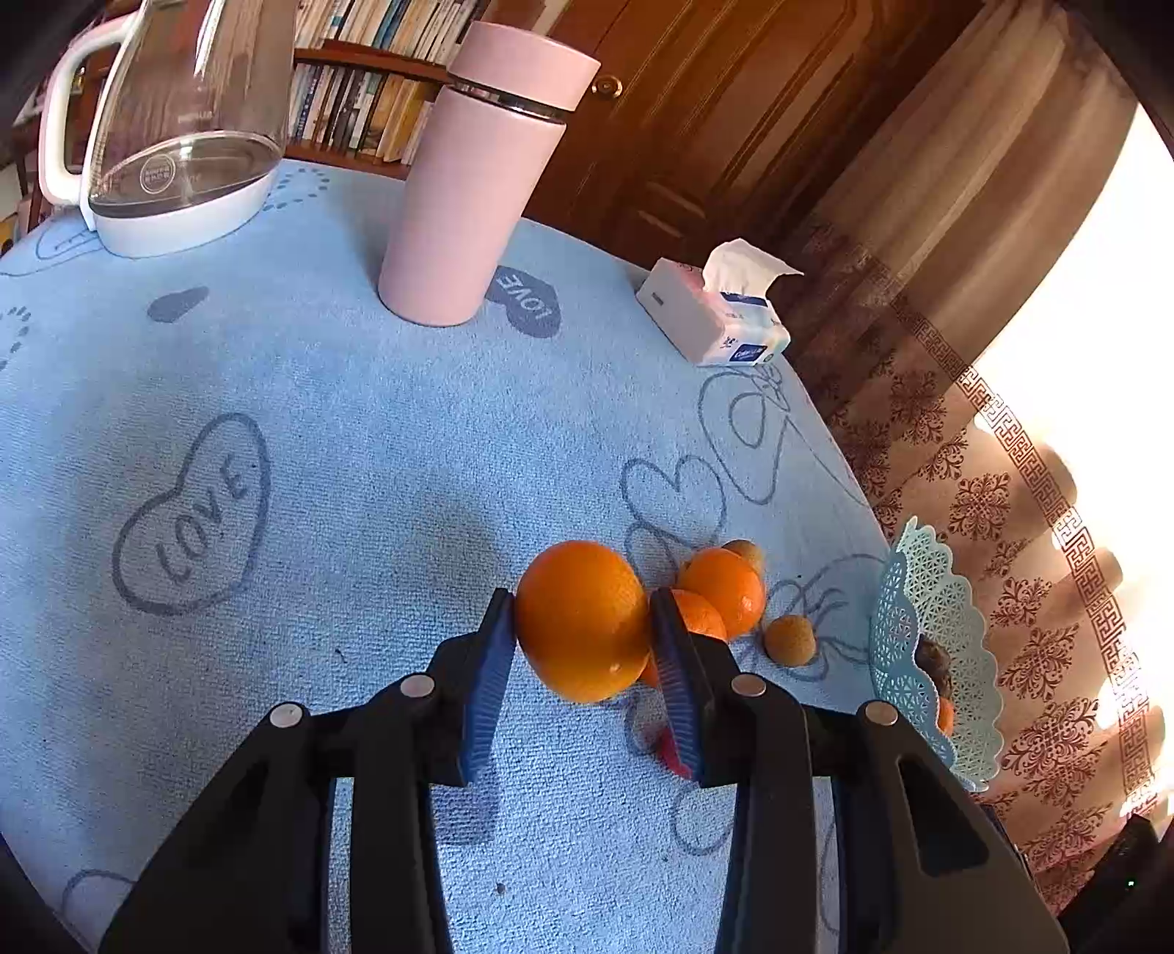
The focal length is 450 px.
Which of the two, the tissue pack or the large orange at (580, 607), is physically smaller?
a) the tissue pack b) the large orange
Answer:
b
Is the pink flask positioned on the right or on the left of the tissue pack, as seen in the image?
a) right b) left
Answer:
b
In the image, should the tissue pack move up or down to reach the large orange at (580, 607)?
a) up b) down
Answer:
b
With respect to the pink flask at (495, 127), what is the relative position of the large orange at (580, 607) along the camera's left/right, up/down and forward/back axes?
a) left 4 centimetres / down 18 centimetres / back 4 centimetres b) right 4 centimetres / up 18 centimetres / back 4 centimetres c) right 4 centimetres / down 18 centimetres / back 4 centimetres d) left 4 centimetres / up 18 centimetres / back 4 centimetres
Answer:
c
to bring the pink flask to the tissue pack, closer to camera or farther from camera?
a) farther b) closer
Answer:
a
